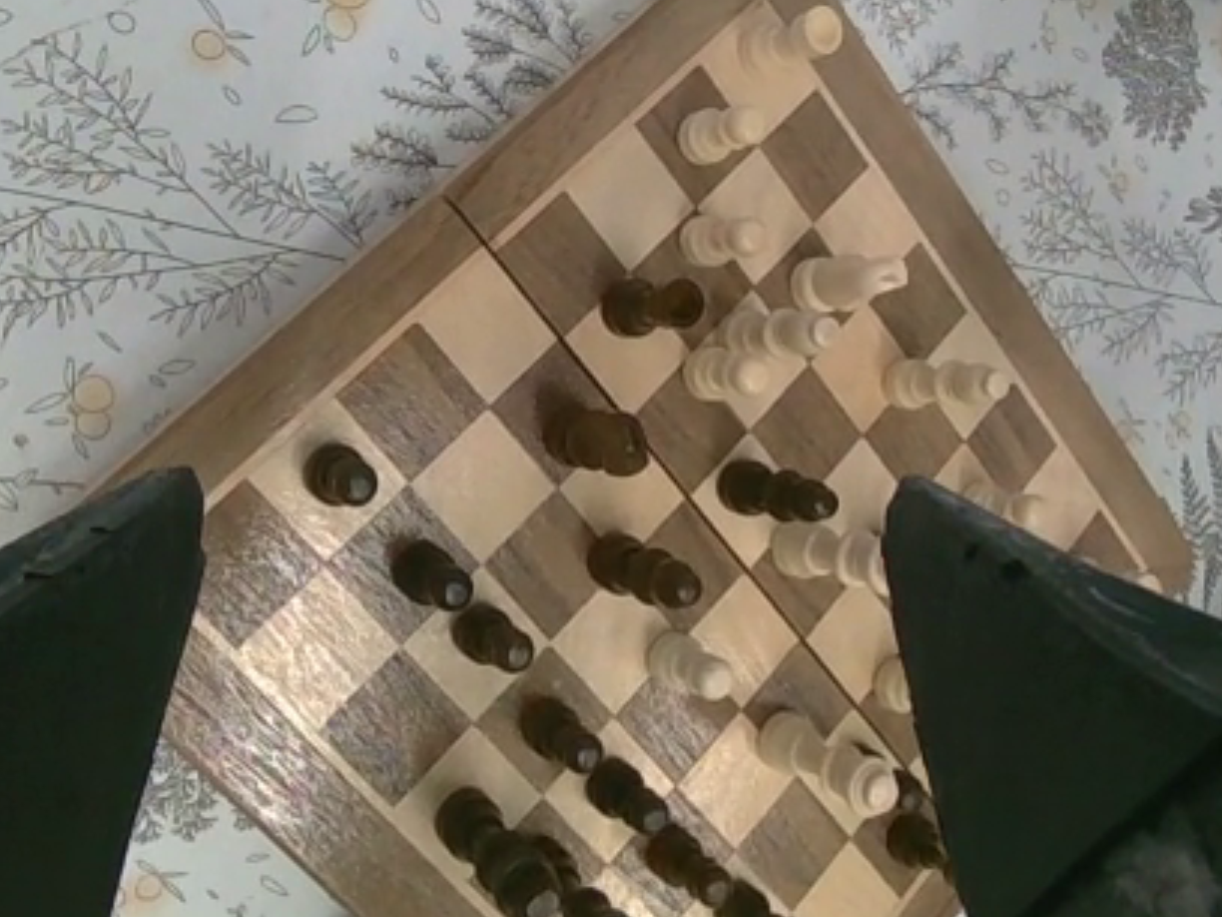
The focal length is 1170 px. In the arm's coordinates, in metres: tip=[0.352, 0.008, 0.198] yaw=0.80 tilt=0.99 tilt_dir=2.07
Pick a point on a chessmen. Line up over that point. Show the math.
Chessmen: at (642, 573)
Where the gripper would land: (280, 453)
Error right in the image ≈ 0.090 m
Error up in the image ≈ -0.031 m
Image right, in the arm's axes = (cos(yaw), sin(yaw)) = (cos(0.80), sin(0.80)) = (0.697, 0.717)
Image up, in the arm's axes = (-sin(yaw), cos(yaw)) = (-0.717, 0.697)
Move = error right * image right + error up * image up = 0.090 * (0.697, 0.717) + (-0.031) * (-0.717, 0.697) = (0.085, 0.043) m
Target = tip + move = (0.352, 0.008) + (0.085, 0.043) = (0.437, 0.051) m
Length of the move = sqrt(0.085^2 + 0.043^2) = 0.095 m
Lined up already (within 0.02 m)? 0.095 >= 0.02, so no
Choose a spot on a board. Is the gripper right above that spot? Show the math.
Board: at (327, 702)
Where the gripper would land: (280, 453)
Error right in the image ≈ 0.014 m
Error up in the image ≈ -0.065 m
Image right, in the arm's axes = (cos(yaw), sin(yaw)) = (cos(0.80), sin(0.80)) = (0.697, 0.717)
Image up, in the arm's axes = (-sin(yaw), cos(yaw)) = (-0.717, 0.697)
Move = error right * image right + error up * image up = 0.014 * (0.697, 0.717) + (-0.065) * (-0.717, 0.697) = (0.056, -0.035) m
Target = tip + move = (0.352, 0.008) + (0.056, -0.035) = (0.408, -0.027) m
Length of the move = sqrt(0.056^2 + (-0.035)^2) = 0.066 m
Lined up (within 0.02 m)? 0.066 >= 0.02, so no
